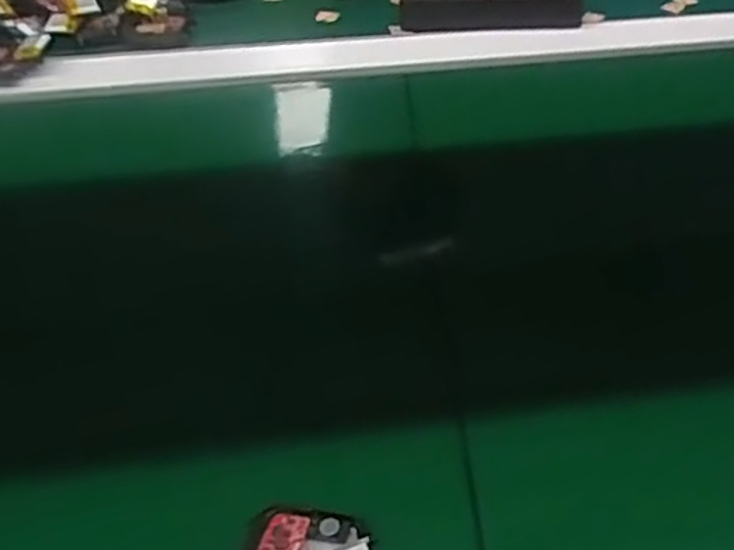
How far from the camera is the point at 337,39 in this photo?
24.29 inches

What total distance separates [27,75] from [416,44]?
0.264 m

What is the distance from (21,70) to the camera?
605 mm

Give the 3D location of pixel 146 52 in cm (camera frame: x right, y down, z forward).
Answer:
(-15.1, -15.8, 62.0)

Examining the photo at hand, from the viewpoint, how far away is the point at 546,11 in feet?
2.009

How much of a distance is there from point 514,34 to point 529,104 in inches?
5.82

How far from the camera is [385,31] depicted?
2.038ft

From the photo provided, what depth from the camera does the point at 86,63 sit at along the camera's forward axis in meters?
0.615

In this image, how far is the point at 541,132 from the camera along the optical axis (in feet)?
2.449

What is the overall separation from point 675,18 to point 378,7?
0.233 meters

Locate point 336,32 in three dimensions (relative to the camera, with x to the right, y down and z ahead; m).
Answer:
(-0.020, -0.182, 0.629)

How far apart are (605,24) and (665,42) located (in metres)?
0.050

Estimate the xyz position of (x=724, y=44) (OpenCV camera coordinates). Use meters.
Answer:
(0.278, -0.180, 0.597)

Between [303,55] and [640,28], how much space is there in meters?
0.256

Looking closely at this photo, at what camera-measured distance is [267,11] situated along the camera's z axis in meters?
0.659

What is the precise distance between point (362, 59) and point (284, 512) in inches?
14.76

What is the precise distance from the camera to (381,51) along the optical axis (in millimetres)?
609

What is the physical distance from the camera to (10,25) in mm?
628
